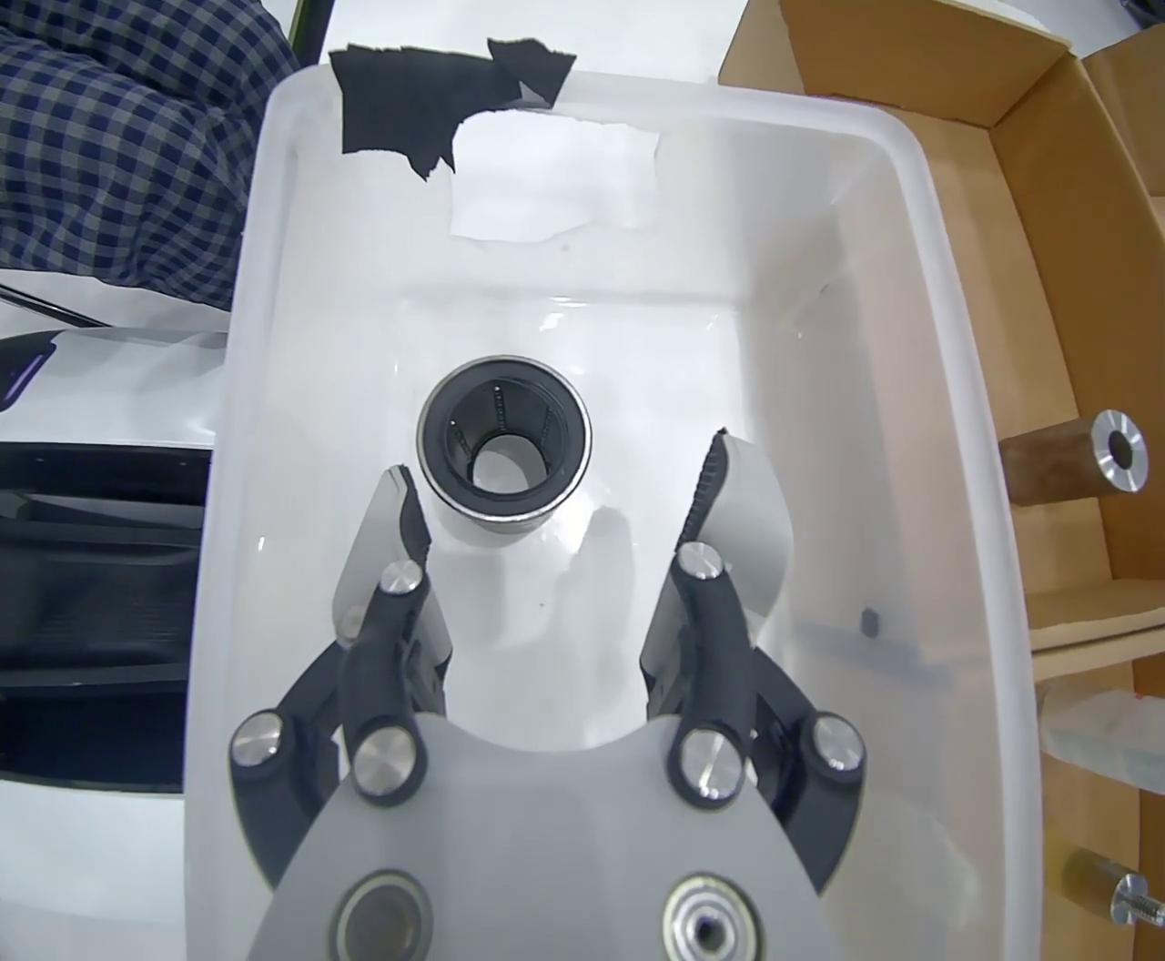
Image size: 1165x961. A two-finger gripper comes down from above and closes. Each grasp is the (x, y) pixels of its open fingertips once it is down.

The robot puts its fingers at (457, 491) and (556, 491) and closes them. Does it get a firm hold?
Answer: No

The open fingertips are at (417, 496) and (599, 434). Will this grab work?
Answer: Yes

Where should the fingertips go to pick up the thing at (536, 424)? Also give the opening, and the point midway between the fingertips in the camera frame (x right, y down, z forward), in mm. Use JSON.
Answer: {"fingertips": [[402, 471], [607, 439]], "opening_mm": 73, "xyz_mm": [-21, -3, 156]}

